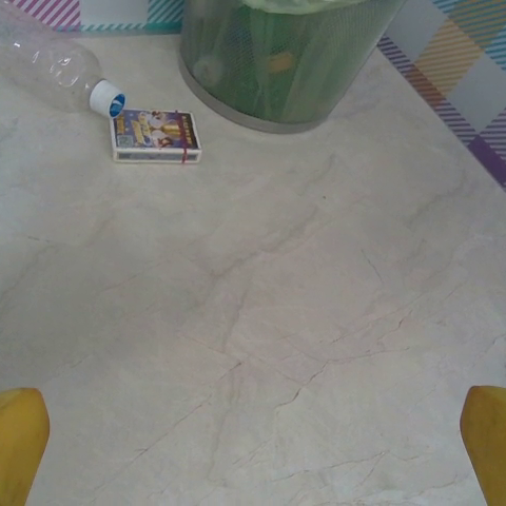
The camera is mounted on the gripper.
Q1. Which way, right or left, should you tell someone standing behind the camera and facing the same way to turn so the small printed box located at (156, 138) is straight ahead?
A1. Left.

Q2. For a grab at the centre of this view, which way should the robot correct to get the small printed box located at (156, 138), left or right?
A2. Left.

